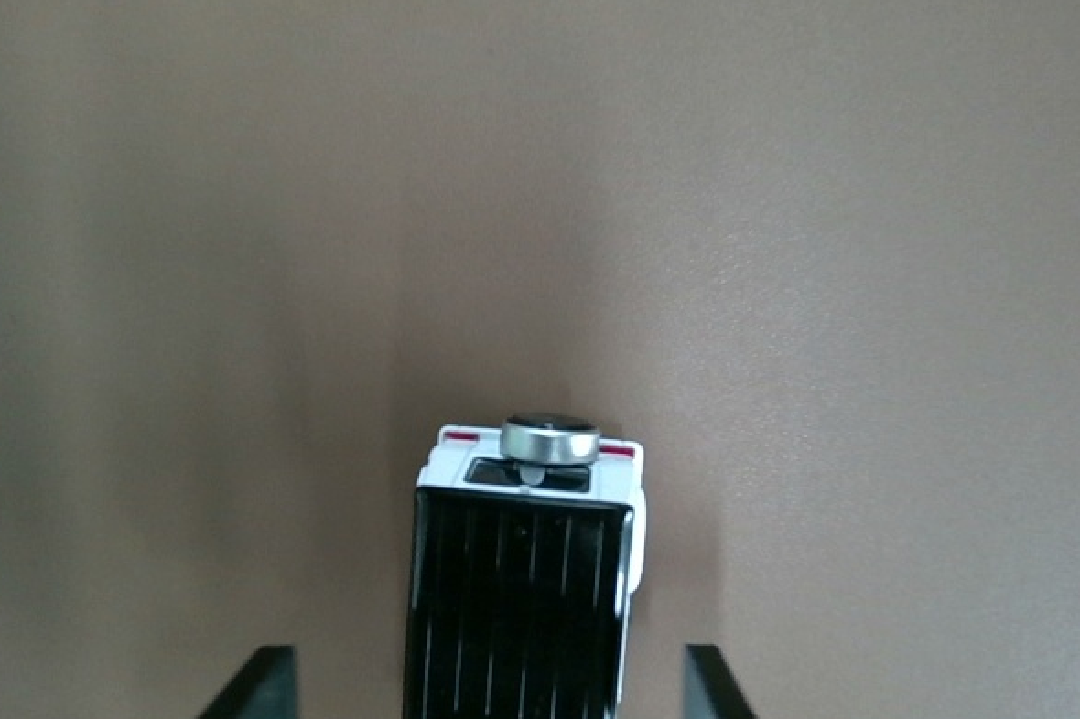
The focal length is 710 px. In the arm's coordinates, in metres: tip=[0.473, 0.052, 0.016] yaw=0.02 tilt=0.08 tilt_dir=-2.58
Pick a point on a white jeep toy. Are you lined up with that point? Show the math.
White jeep toy: at (518, 655)
Going straight down, the gripper lands at: (490, 663)
Error right in the image ≈ 0.009 m
Error up in the image ≈ 0.016 m
Image right, in the arm's axes = (cos(yaw), sin(yaw)) = (cos(0.02), sin(0.02)) = (1.000, 0.020)
Image up, in the arm's axes = (-sin(yaw), cos(yaw)) = (-0.020, 1.000)
Move = error right × image right + error up × image up = 0.009 × (1.000, 0.020) + 0.016 × (-0.020, 1.000) = (0.009, 0.016) m
New position = tip + move = (0.473, 0.052) + (0.009, 0.016) = (0.482, 0.068) m
Distance to move = √(0.009² + 0.016²) = 0.018 m
Lined up (within 0.02 m)? 0.018 < 0.02, so yes
